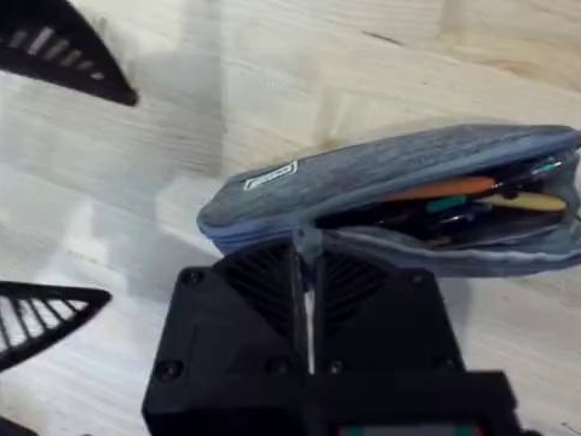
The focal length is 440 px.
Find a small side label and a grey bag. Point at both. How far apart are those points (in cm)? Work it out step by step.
Small side label: at (288, 168), depth ≈ 28.1 cm
Grey bag: at (271, 201), depth ≈ 24.9 cm
Difference across the image ≈ 2.3 cm
Depth difference = 28.1 - 24.9 = 3.2 cm
Straight-line distance = √(difference across the image² + depth difference²) = √(2.3² + 3.2²) = 3.9 cm
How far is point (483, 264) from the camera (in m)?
0.247
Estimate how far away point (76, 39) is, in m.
0.201
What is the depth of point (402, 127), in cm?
31.8
